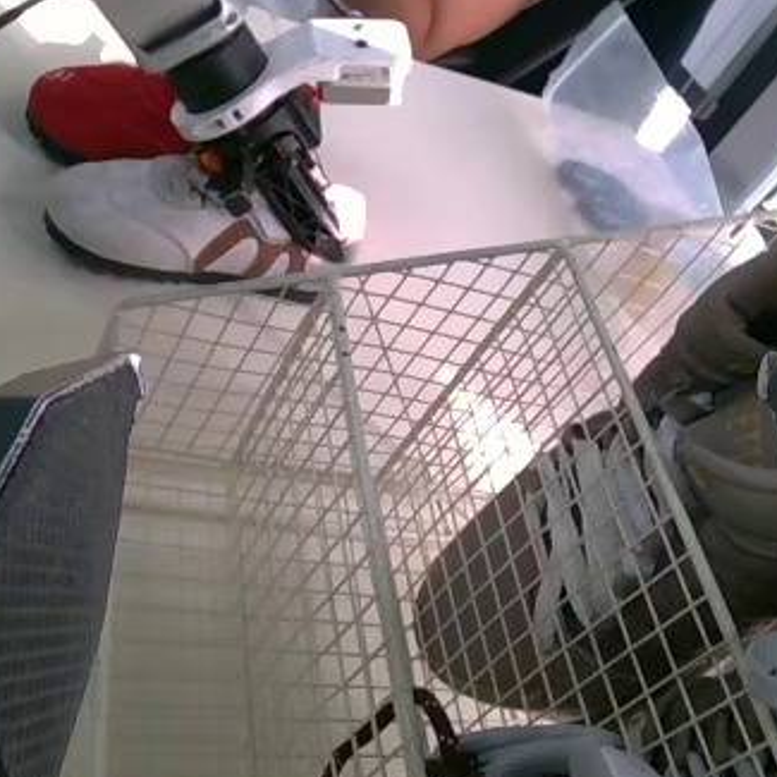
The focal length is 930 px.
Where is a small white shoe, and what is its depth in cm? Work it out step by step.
Position in the image: (137, 216)
Edge pixels: (46, 219), (278, 219)
Span in the image = 278 - 46 = 232 px
Physical span ~ 10.9 cm
Depth = focal length * physical span / span in the image = 930 * 10.9 / 232 = 43.7 cm
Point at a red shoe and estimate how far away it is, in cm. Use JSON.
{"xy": [99, 113], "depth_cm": 47.4}
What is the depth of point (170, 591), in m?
0.362
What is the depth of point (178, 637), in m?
0.352
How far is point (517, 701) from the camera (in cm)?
30.4
